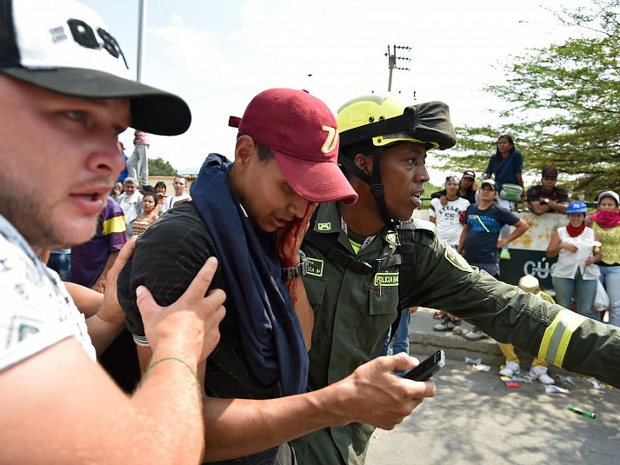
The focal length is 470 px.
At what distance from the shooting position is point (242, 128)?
64.8 inches

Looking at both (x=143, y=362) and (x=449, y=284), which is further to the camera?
(x=449, y=284)

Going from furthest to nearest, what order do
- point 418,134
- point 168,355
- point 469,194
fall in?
point 469,194 > point 418,134 > point 168,355

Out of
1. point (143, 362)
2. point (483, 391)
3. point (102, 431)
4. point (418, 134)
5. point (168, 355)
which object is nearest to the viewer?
point (102, 431)

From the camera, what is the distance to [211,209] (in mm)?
1438

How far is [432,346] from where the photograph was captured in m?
6.84

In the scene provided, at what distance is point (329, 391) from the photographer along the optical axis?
4.93 ft

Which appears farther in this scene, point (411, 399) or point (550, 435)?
point (550, 435)

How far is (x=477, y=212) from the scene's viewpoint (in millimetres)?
7004

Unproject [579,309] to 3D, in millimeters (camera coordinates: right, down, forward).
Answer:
(3667, 1052, 6334)

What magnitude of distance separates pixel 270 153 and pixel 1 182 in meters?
0.91

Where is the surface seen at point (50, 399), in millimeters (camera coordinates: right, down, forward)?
(-337, 216, 626)

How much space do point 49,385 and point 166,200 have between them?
8.96 metres

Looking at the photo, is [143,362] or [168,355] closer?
[168,355]

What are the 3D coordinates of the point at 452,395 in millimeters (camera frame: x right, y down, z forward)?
(1658, 1889, 5457)

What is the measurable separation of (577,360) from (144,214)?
7545 mm

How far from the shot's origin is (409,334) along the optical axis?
6688mm

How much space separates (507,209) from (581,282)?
142cm

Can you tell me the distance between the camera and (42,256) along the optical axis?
1091mm

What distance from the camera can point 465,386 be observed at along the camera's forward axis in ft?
18.8

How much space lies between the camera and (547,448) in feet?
14.1

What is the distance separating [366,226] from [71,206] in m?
1.79

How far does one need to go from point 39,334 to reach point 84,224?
12.4 inches
